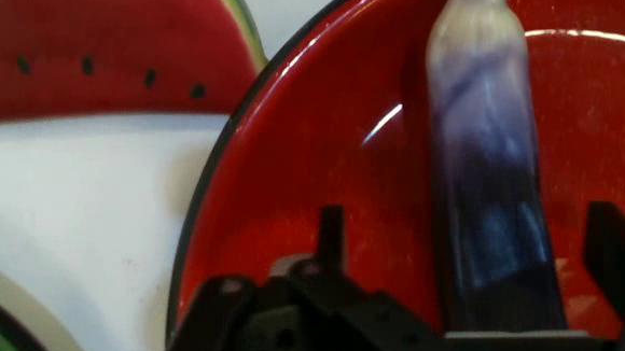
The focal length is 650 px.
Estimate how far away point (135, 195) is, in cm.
22.1
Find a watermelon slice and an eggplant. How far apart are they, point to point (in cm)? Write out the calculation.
Watermelon slice: at (97, 18), depth ≈ 19.9 cm
Eggplant: at (481, 104), depth ≈ 18.6 cm
Gap across the image ≈ 11.7 cm
Depth gap = 19.9 - 18.6 = 1.3 cm
Straight-line distance = √(gap across the image² + depth gap²) = √(11.7² + 1.3²) = 11.8 cm
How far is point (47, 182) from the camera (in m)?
0.222
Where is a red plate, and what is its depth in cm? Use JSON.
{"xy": [291, 181], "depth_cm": 21.1}
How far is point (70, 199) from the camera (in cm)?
22.1
